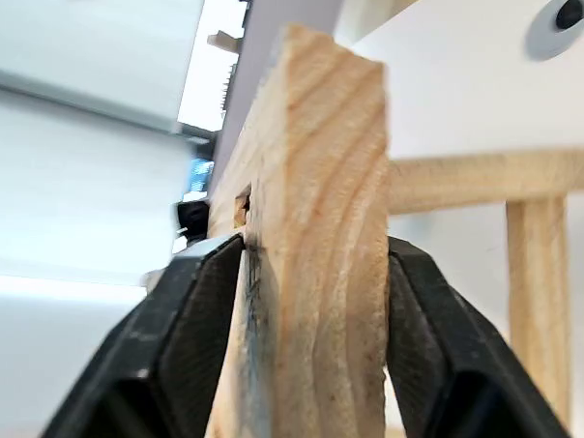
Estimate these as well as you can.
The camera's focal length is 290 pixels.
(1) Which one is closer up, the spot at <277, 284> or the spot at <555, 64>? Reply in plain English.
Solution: The nearer one is the spot at <277, 284>.
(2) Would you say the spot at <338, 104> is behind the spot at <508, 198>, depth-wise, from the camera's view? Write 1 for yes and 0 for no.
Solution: 0
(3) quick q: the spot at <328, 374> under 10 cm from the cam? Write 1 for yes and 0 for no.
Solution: 1
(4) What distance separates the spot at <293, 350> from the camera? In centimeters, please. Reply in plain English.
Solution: Somewhere near 6.7 cm.
